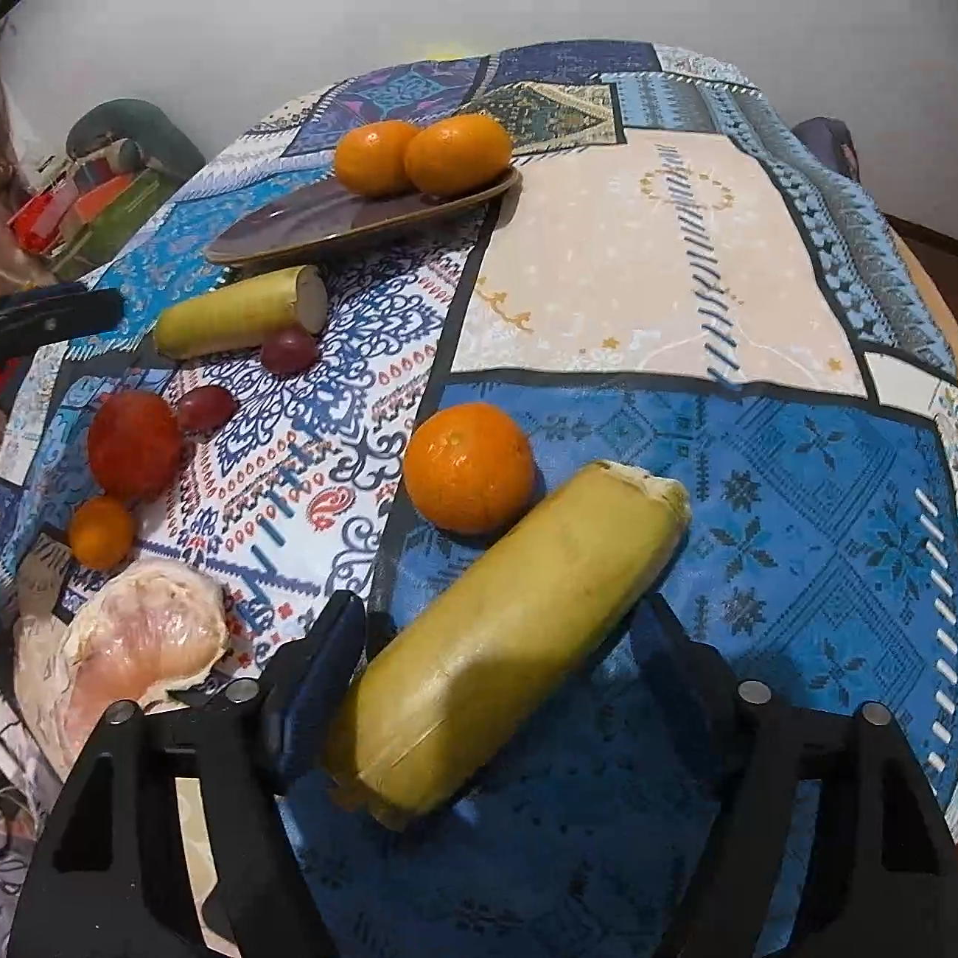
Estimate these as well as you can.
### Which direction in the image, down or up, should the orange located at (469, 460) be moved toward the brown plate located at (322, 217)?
up

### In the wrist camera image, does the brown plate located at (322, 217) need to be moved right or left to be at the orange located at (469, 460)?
right

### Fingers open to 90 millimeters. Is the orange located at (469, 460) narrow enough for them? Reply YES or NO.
YES

